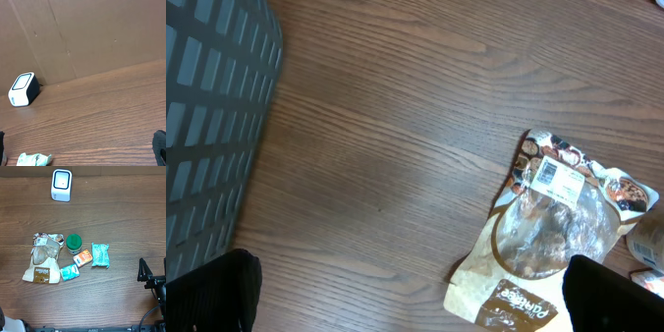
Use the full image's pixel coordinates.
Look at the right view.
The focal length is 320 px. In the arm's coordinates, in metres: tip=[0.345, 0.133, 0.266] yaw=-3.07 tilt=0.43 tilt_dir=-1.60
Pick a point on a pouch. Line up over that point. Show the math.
Pouch: pixel (556, 225)
Spot straight below the gripper: (397, 177)
Error right in the image ≈ 0.172 m
Error up in the image ≈ -0.045 m
Image right, in the arm's axes = (cos(yaw), sin(yaw)) = (cos(-3.07), sin(-3.07)) = (-0.997, -0.072)
Image up, in the arm's axes = (-sin(yaw), cos(yaw)) = (0.072, -0.997)
Move = error right * image right + error up * image up = 0.172 * (-0.997, -0.072) + (-0.045) * (0.072, -0.997) = (-0.175, 0.032) m
New position = tip + move = (0.345, 0.133) + (-0.175, 0.032) = (0.170, 0.165) m
Length of the move = sqrt((-0.175)^2 + 0.032^2) = 0.178 m
Lined up to begin with (within 0.02 m)? 0.178 >= 0.02, so no
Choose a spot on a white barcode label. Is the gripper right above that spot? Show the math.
White barcode label: pixel (556, 176)
Spot straight below the gripper: (397, 177)
Error right in the image ≈ 0.173 m
Error up in the image ≈ 0.007 m
Image right, in the arm's axes = (cos(yaw), sin(yaw)) = (cos(-3.07), sin(-3.07)) = (-0.997, -0.072)
Image up, in the arm's axes = (-sin(yaw), cos(yaw)) = (0.072, -0.997)
Move = error right * image right + error up * image up = 0.173 * (-0.997, -0.072) + 0.007 * (0.072, -0.997) = (-0.172, -0.019) m
New position = tip + move = (0.345, 0.133) + (-0.172, -0.019) = (0.173, 0.114) m
Length of the move = sqrt((-0.172)^2 + (-0.019)^2) = 0.173 m
Lined up (within 0.02 m)? 0.173 >= 0.02, so no
